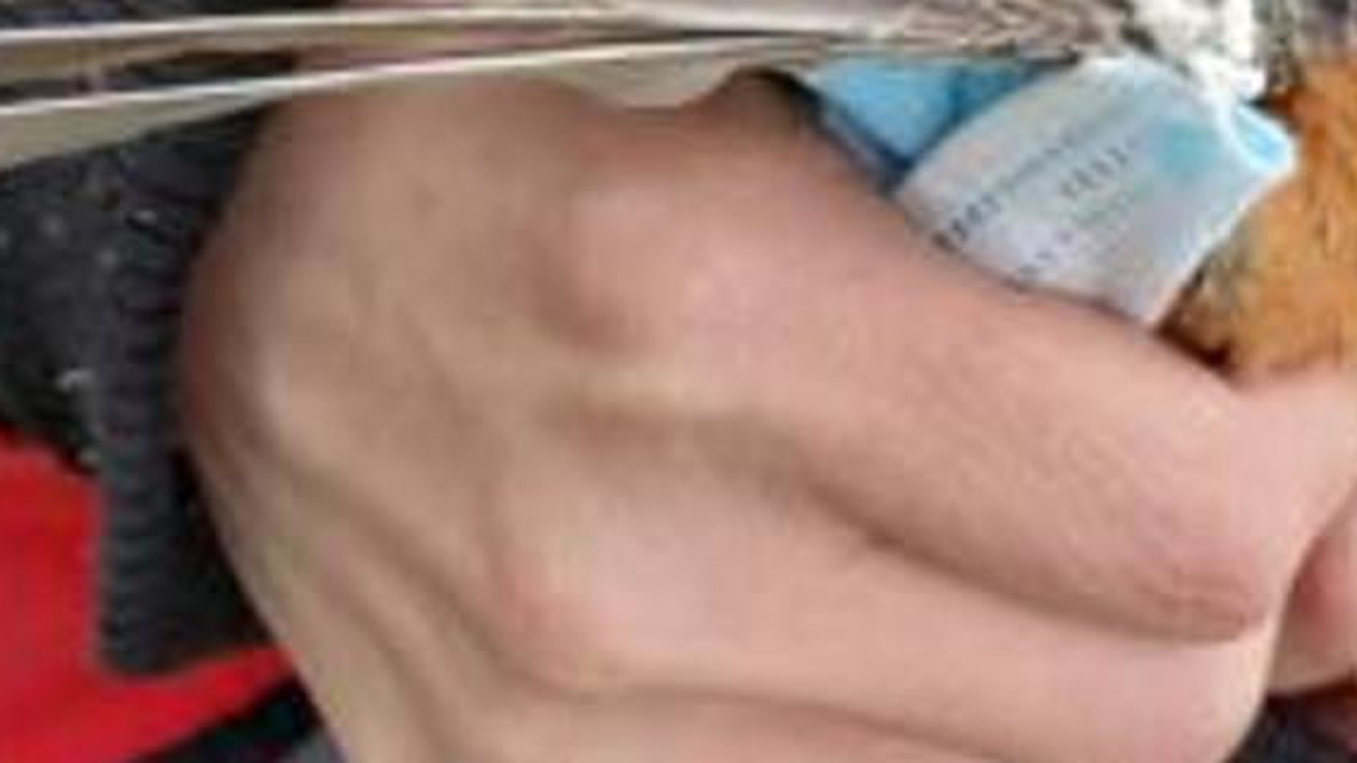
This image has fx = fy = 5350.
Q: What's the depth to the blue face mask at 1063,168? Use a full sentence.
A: The range from the camera to the blue face mask at 1063,168 is 43.0 cm.
